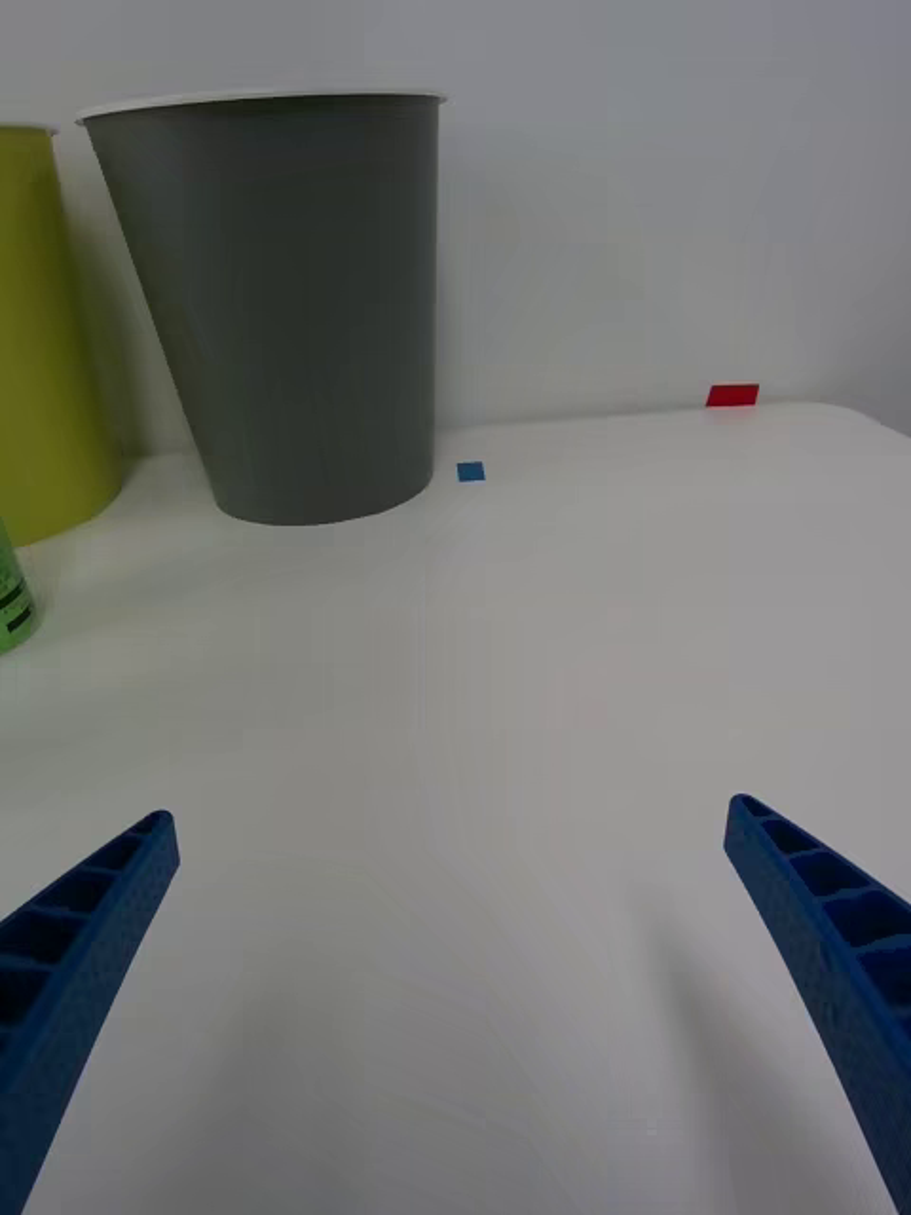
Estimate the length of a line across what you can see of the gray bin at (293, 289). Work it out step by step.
True size ≈ 22.9 cm
Opposite edges: (261, 97), (270, 523)
Size in the image = √((270 − 261)² + (523 − 97)²) = 426 px
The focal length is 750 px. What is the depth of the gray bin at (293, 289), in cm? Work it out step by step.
Distance = focal length × true size / size in the image = 750 × 22.9 / 426 = 40.3 cm
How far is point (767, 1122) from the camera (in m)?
0.17
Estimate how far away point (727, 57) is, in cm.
50.9
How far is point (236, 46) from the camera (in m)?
0.48
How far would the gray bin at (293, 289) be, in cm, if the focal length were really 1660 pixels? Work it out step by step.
Distance = focal length × true size / size in the image = 1660 × 22.9 / 426 = 89.2 cm
